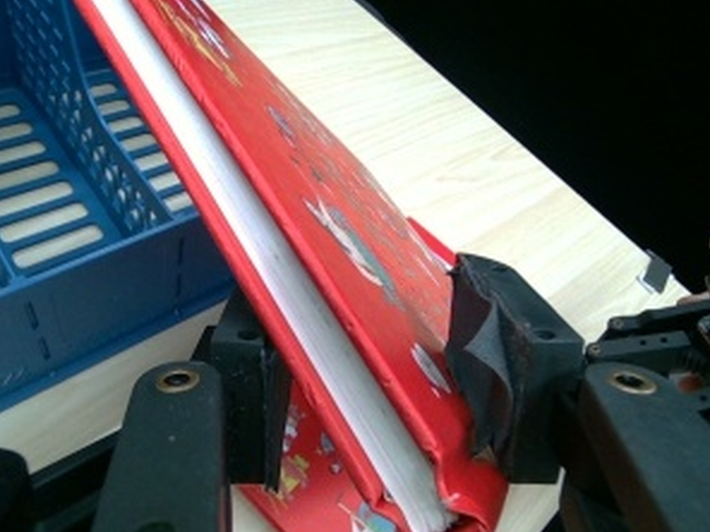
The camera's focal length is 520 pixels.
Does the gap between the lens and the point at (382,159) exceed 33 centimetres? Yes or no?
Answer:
Yes.
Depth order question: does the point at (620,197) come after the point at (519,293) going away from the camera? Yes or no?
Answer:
Yes.
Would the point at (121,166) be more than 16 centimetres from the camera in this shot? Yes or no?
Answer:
Yes.
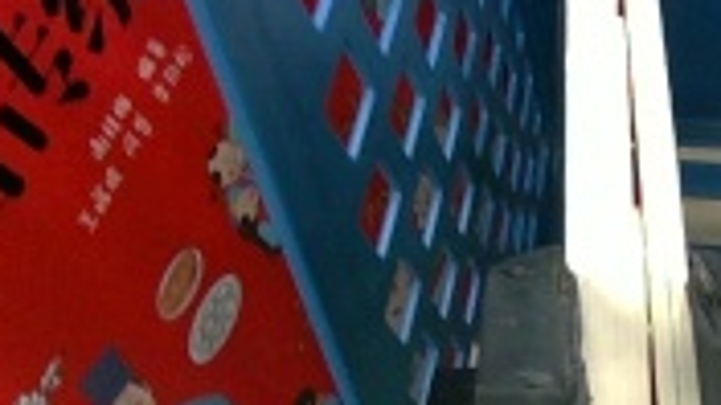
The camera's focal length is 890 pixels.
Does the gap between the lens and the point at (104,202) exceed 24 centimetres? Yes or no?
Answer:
No.
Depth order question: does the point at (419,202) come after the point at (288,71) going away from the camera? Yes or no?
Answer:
Yes.
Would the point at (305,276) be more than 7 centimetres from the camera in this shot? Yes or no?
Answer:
Yes.
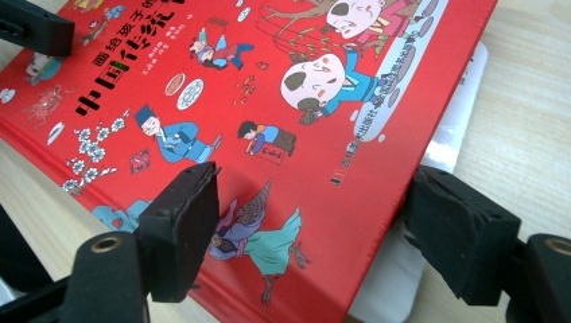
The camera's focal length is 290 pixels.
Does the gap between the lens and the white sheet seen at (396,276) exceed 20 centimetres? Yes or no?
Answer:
No.
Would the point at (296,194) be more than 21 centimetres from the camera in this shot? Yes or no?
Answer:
No.
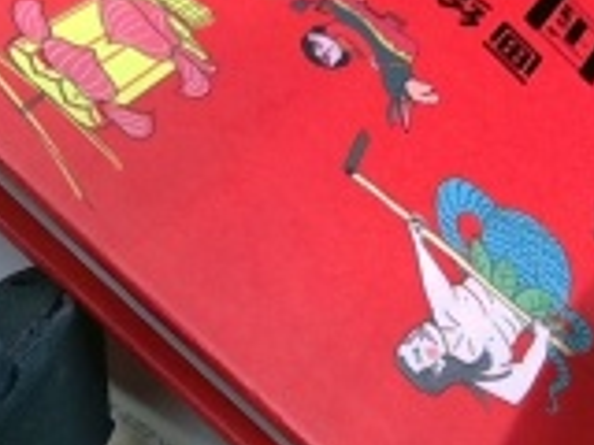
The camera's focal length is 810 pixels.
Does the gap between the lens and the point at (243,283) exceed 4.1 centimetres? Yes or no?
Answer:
Yes.
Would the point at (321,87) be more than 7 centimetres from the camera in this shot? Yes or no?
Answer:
Yes.
